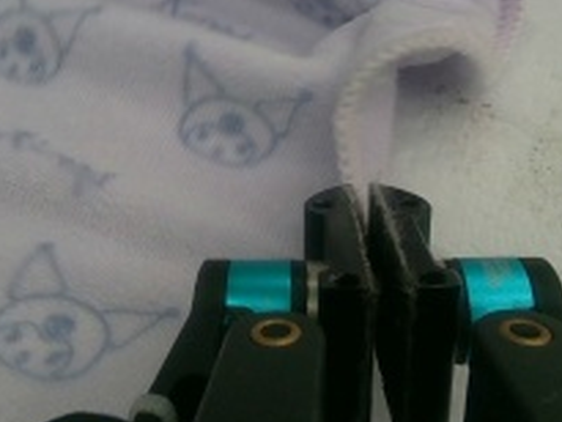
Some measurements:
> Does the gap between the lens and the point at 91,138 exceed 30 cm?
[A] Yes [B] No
[B]
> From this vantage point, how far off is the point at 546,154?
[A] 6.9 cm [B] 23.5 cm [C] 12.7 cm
[C]
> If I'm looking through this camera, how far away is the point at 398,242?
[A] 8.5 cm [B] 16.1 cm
[A]
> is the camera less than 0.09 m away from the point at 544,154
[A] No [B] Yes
[A]
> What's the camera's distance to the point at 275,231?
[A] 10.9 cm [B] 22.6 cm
[A]
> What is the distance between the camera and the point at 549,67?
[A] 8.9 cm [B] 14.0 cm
[B]
